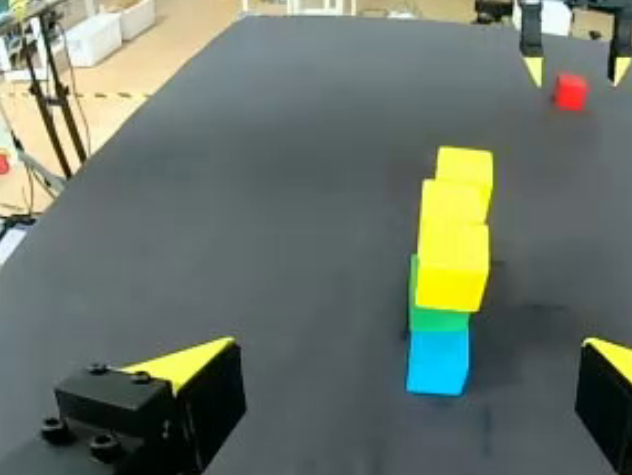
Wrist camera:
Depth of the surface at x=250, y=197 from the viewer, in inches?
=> ~14.9 inches.
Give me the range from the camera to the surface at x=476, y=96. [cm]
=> ~47.3 centimeters.
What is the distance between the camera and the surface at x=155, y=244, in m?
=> ~0.348 meters.
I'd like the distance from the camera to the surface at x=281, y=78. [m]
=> ~0.532 meters.
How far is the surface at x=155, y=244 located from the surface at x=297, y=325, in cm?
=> ~13.6 centimeters.
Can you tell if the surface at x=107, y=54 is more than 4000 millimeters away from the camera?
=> No.
